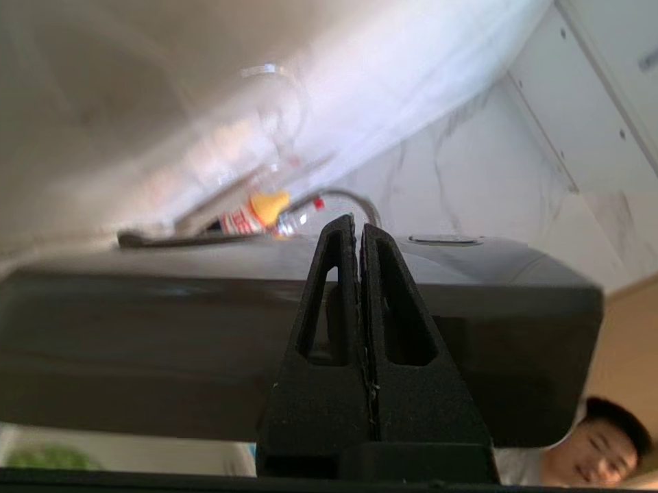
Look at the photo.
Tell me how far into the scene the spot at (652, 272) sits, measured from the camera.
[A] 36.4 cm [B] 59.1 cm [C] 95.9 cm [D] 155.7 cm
C
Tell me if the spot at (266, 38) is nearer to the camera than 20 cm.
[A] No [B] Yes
A
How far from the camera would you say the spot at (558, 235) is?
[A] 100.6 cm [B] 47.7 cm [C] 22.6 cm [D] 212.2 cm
A
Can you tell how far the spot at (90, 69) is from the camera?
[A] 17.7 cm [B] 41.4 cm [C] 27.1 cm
C
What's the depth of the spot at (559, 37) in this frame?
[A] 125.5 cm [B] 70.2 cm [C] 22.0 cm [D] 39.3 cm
B
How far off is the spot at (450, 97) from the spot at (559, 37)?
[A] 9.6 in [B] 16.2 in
A
